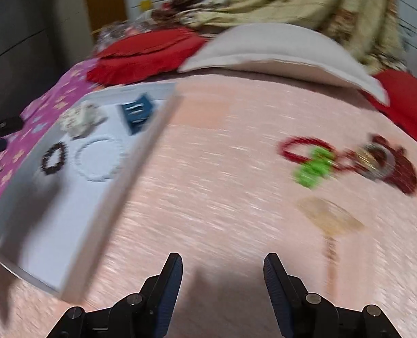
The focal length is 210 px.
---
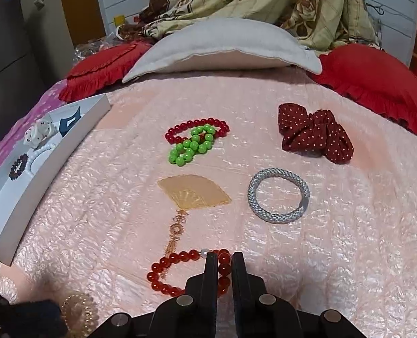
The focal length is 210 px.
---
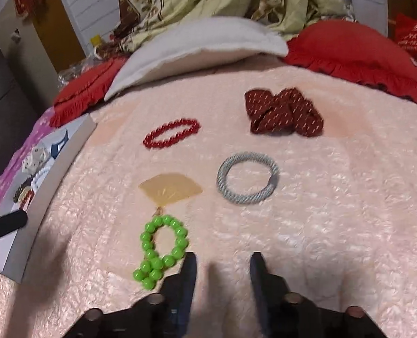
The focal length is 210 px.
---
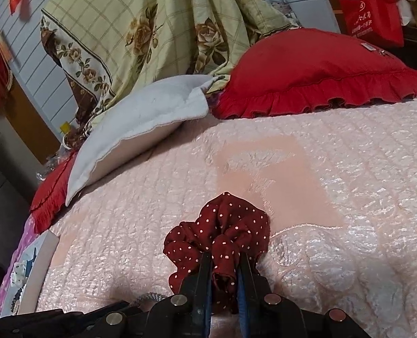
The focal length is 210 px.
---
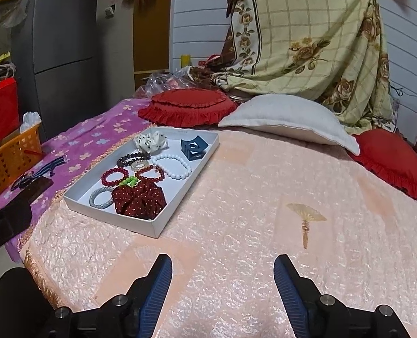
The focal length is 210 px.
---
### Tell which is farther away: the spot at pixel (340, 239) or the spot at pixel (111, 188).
the spot at pixel (111, 188)

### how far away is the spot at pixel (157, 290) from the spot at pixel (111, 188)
33.5 cm

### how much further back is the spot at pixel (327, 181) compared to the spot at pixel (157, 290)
34.3 cm

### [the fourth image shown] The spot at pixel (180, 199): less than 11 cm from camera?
no

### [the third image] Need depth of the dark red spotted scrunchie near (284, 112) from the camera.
21.3 cm

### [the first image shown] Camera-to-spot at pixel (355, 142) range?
25.9 cm

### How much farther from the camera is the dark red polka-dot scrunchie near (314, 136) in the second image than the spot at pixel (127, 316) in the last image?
14.4 cm

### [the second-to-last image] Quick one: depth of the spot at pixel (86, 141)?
45.2 cm

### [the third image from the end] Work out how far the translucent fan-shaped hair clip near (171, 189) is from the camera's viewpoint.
20.6 cm

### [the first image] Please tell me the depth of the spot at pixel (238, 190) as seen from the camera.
20.7 cm

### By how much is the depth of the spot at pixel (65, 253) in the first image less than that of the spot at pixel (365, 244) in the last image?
9.7 cm

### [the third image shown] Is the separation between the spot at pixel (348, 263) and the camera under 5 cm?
no

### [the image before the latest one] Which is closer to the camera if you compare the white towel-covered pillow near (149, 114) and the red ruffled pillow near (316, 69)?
the red ruffled pillow

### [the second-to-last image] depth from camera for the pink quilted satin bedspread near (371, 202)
12.0 cm

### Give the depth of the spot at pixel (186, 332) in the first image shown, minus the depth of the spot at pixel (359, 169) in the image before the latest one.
-2.9 cm

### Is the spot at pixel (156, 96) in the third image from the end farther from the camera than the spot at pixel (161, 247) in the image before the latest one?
yes

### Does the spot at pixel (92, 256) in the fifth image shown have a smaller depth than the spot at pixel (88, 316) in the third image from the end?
no

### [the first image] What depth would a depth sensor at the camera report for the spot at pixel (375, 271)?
13.3 cm

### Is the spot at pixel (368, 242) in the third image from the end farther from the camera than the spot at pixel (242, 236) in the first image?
no

